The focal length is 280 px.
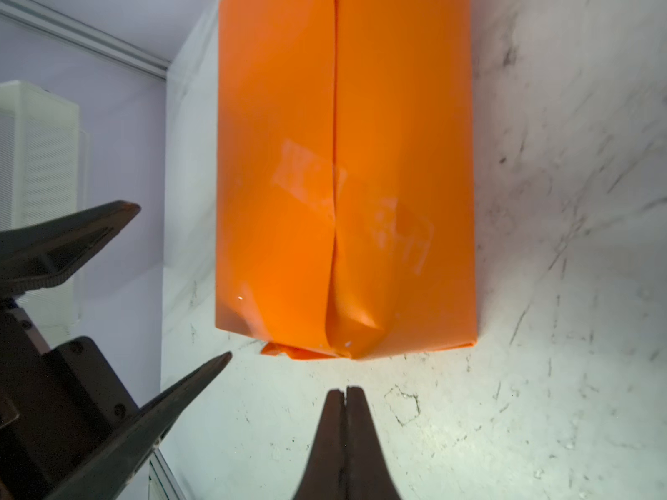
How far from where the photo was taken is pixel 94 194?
53.4 cm

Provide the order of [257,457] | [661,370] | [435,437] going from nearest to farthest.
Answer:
[661,370] → [435,437] → [257,457]

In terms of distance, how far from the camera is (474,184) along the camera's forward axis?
146 mm

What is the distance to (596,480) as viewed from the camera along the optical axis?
0.112 m

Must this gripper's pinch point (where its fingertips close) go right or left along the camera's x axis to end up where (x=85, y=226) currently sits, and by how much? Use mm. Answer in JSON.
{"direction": "left", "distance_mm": 111}

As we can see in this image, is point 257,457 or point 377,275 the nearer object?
point 377,275

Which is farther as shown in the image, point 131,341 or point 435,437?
point 131,341

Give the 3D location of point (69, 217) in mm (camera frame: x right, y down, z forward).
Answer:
(-113, -13, 125)

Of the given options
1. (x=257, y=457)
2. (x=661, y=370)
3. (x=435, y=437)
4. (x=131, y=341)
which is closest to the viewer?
(x=661, y=370)

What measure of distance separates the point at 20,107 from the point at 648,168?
23.07 inches

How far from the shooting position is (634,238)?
0.340 feet

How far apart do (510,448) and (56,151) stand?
0.583 metres

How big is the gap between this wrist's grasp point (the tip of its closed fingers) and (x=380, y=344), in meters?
0.023

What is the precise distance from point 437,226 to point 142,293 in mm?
648

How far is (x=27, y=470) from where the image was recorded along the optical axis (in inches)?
5.09

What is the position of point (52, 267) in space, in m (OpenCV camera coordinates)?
(-0.145, 0.008, 0.152)

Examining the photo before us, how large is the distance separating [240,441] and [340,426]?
0.312m

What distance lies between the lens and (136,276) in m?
0.584

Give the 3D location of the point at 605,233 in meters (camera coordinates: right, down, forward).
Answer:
(0.110, -0.006, 0.109)

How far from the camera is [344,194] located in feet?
0.332

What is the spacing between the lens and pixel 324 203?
10.5cm

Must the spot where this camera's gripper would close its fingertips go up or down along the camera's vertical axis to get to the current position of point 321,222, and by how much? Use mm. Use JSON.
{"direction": "up", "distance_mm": 58}

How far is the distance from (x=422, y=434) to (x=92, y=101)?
712mm

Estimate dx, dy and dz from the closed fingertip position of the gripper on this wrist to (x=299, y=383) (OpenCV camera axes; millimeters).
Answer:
(-32, 61, 155)

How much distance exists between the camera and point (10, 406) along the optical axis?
4.94 inches

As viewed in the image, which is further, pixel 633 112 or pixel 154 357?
pixel 154 357

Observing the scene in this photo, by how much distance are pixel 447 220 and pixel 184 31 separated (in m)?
0.608
